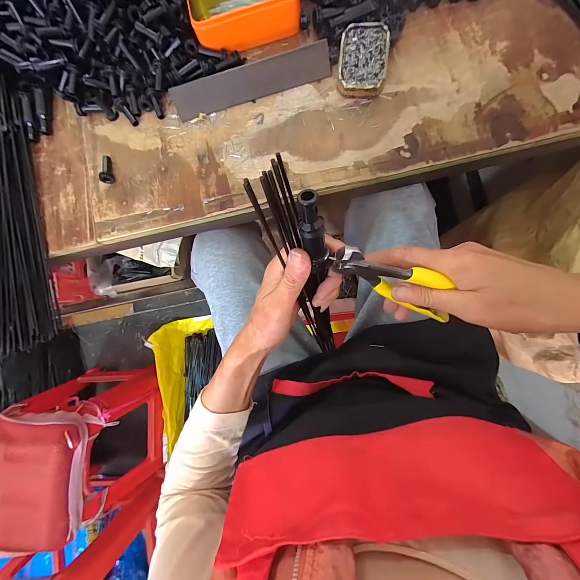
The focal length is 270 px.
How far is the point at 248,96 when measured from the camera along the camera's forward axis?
37.7 centimetres

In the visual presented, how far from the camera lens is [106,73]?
37.4cm

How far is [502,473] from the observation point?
7.20 inches

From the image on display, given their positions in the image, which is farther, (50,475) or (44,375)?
(44,375)

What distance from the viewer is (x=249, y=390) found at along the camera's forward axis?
0.31 meters

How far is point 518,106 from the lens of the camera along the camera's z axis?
0.34 metres

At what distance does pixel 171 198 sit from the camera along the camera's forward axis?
1.244 ft

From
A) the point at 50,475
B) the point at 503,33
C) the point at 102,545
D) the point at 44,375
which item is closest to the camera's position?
the point at 503,33

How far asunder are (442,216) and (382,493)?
1172mm

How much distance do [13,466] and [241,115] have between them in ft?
3.05

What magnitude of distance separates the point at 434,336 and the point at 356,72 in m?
0.39

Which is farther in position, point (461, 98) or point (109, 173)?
point (109, 173)

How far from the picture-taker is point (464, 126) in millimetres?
344

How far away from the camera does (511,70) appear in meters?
0.34

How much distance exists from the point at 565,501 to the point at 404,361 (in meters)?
0.28

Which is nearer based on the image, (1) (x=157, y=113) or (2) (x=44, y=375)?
(1) (x=157, y=113)

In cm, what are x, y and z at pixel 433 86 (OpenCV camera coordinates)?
(18.8, -26.6, 35.3)

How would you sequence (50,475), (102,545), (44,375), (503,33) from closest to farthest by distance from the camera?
(503,33), (50,475), (102,545), (44,375)

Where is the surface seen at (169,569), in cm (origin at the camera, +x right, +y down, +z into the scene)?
(-10.4, 24.1, 23.2)

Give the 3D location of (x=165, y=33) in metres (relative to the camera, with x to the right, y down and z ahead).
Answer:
(-0.170, -0.350, 0.367)

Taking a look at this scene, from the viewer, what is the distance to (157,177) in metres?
0.38

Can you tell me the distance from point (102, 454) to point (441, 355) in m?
1.30

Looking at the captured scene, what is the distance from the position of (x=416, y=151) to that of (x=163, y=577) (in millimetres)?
517
